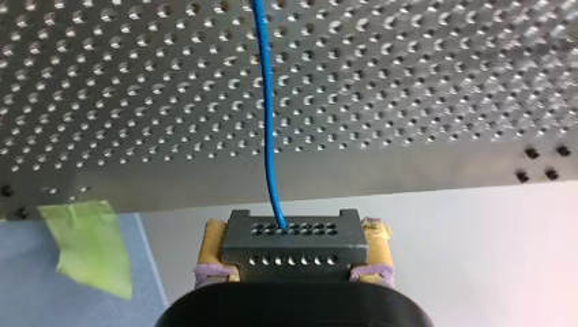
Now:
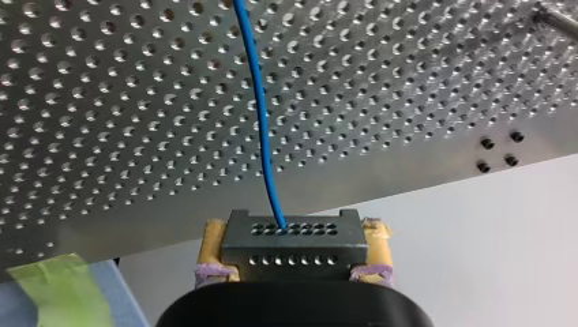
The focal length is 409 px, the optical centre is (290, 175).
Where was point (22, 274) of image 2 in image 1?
[51, 214]
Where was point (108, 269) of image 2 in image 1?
[132, 220]
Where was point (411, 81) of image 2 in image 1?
[446, 79]
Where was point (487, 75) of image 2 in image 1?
[524, 85]
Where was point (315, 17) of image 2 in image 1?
out of view
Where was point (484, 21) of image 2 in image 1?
[530, 31]
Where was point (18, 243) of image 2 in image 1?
[53, 184]
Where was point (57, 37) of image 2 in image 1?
out of view
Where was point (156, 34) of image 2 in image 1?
out of view
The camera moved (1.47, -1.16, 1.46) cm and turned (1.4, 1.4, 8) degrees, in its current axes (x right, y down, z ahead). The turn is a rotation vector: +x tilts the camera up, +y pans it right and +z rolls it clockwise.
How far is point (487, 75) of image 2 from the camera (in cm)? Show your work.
Same point in image 1: (524, 85)
Lens distortion: small
With the camera's turn undone = (524, 85) rotated by (-1.4, -1.4, -8) degrees = (496, 66)
Parallax in x = 496 - 487 = 9 px, too small to triangulate
Depth by eye: about 34.8 cm
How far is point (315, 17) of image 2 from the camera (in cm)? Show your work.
Same point in image 1: out of view, so can't triangulate
Depth by eye: about 29.6 cm
